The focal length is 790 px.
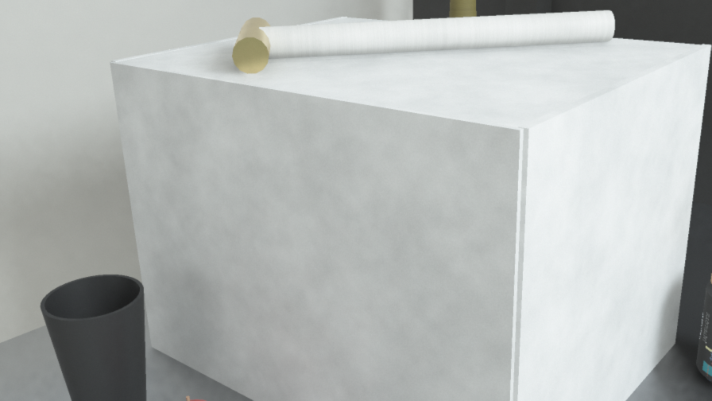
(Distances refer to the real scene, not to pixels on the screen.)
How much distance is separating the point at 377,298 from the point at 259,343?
14.6cm

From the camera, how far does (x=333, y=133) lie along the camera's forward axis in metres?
0.501

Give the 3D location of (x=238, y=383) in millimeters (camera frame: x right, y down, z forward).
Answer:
(-98, 153, 659)

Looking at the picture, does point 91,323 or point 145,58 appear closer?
point 91,323

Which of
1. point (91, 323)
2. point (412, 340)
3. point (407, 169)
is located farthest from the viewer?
point (91, 323)

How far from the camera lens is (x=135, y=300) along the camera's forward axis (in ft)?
1.950

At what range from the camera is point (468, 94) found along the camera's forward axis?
1.614ft

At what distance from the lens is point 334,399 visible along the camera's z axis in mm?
581

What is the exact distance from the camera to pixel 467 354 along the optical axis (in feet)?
1.581

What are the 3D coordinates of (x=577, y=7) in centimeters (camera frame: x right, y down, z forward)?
(26.4, -23.0, 93.9)

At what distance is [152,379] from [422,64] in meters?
0.357

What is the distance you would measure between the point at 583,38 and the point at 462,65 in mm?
124

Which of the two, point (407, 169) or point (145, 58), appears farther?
point (145, 58)

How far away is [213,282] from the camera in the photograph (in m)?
0.640

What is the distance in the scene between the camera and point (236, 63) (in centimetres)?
57.5

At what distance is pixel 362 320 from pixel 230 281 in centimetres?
13.7

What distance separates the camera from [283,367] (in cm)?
61.1

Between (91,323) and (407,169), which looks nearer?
(407,169)

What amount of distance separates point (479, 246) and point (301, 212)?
144mm

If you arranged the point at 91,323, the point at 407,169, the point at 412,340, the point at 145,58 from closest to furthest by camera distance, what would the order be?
the point at 407,169, the point at 412,340, the point at 91,323, the point at 145,58

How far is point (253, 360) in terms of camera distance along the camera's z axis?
635 mm

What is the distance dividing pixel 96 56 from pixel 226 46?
316mm

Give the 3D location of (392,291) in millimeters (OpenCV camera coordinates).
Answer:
(24, 59, 508)
